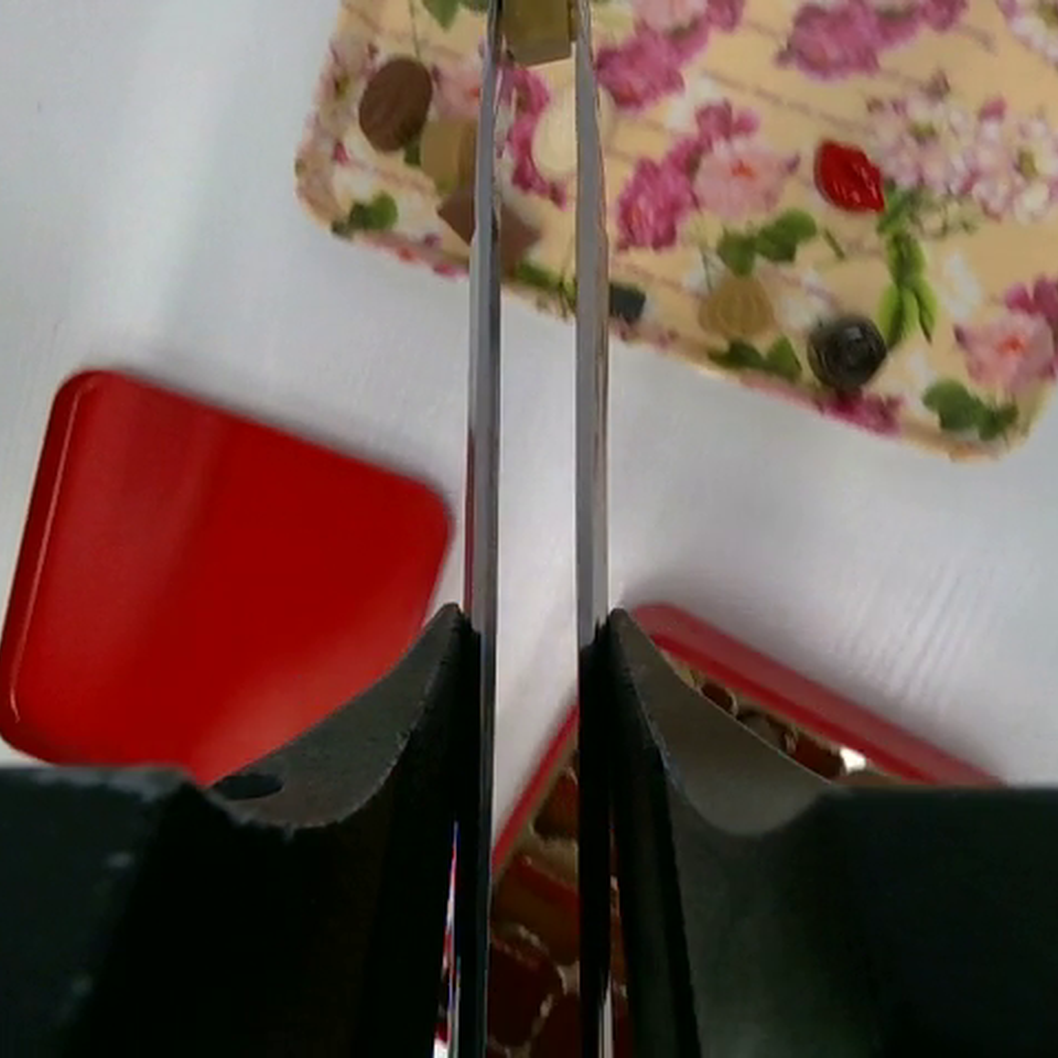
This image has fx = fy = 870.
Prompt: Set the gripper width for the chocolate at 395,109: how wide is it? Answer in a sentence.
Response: From the image, the width of the chocolate at 395,109 is estimated at 2.6 centimeters.

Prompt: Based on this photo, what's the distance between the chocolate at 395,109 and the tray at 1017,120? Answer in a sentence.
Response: In the real scene, the chocolate at 395,109 and the tray at 1017,120 are separated by 22.8 centimeters, point to point.

